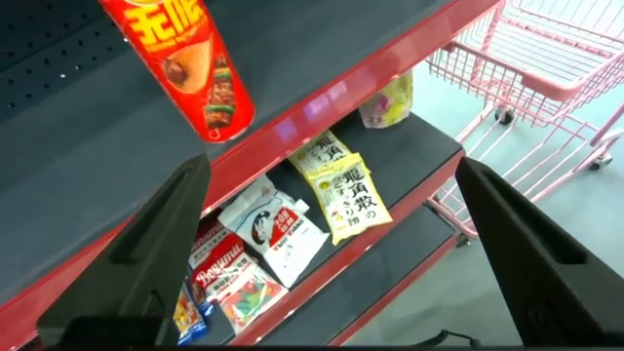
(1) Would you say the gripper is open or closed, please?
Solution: It is open.
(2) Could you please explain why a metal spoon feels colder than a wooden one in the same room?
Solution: Metal conducts heat away from your hand faster than wood does.
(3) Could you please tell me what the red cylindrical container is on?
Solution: The upper dark shelf.
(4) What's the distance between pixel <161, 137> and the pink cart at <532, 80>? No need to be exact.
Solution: 60 cm.
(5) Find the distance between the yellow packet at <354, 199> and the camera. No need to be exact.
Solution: 70 cm.
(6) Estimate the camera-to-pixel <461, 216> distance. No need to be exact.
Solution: 111 cm.
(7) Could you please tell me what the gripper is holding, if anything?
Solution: The gripper doesn't appear to be holding anything.
